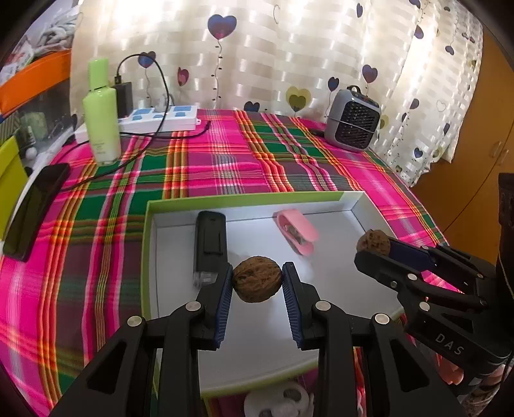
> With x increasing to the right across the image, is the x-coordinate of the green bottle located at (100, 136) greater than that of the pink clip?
No
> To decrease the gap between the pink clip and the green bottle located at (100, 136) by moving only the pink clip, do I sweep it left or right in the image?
Left
